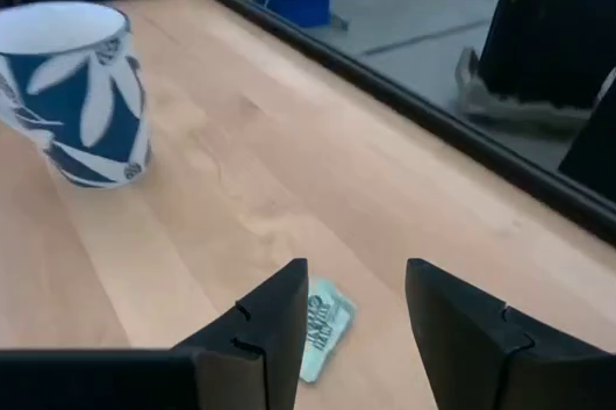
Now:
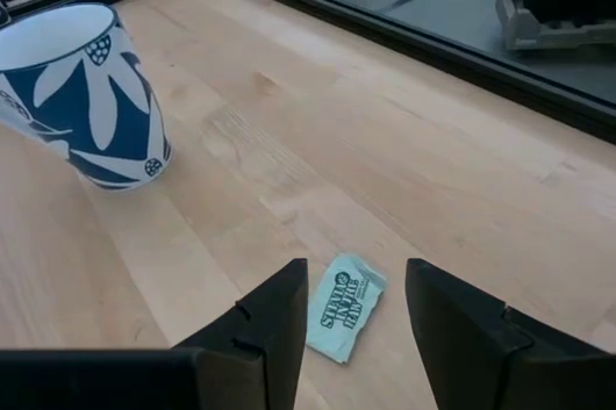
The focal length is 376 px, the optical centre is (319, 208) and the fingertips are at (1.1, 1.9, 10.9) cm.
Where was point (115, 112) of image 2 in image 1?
[109, 112]
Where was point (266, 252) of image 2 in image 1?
[242, 269]
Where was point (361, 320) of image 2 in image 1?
[330, 342]
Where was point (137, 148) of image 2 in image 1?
[122, 150]
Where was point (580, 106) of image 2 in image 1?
[527, 172]
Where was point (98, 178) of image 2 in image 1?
[73, 173]
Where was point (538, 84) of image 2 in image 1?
[492, 146]
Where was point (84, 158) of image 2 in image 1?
[65, 152]
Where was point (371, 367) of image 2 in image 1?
[337, 388]
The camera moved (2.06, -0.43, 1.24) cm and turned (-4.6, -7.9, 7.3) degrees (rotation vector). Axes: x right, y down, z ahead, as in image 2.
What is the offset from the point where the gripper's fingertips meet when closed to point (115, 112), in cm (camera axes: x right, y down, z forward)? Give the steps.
Same point in image 1: (109, 112)
Lens distortion: small
With the camera's turn undone = (109, 112) rotated by (4.6, 7.9, -7.3) degrees = (157, 110)
Parallax in x = 157 - 115 = 42 px
Pixels from centre = 157 - 319 = -162 px
Depth = (focal length × move right - pixels from centre × move ahead) / parallax = (376 × 2.06 - (-162) × 1.24) / 42 = (774.56 - (-200.88)) / 42 = 975.44 / 42 = 23.2 cm
Right of the camera = (x - centre x) × depth / focal length = (115 - 319) × 23.2 / 376 = -12.6 cm
Down from the camera = (y - centre y) × depth / focal length = (112 - 208) × 23.2 / 376 = -5.9 cm
From the fingertips = (right, down, depth) - fingertips = (-12.6, -5.9, 23.2) - (1.1, 1.9, 10.9) = (-13.7, -7.8, 12.3) cm
Would closing now pinch that exact spot? no
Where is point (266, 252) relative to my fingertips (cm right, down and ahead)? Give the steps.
Same point in image 1: (242, 269)
Lens distortion: small
With the camera's turn undone = (242, 269) rotated by (4.6, 7.9, -7.3) degrees = (301, 243)
Parallax in x = 301 - 266 = 35 px
Pixels from centre = 301 - 319 = -18 px
Depth = (focal length × move right - pixels from centre × move ahead) / parallax = (376 × 2.06 - (-18) × 1.24) / 35 = (774.56 - (-22.32)) / 35 = 796.88 / 35 = 22.8 cm
Right of the camera = (x - centre x) × depth / focal length = (266 - 319) × 22.8 / 376 = -3.2 cm
Down from the camera = (y - centre y) × depth / focal length = (252 - 208) × 22.8 / 376 = 2.7 cm
From the fingertips = (right, down, depth) - fingertips = (-3.2, 2.7, 22.8) - (1.1, 1.9, 10.9) = (-4.3, 0.8, 11.9) cm
Would closing now pinch that exact spot? no
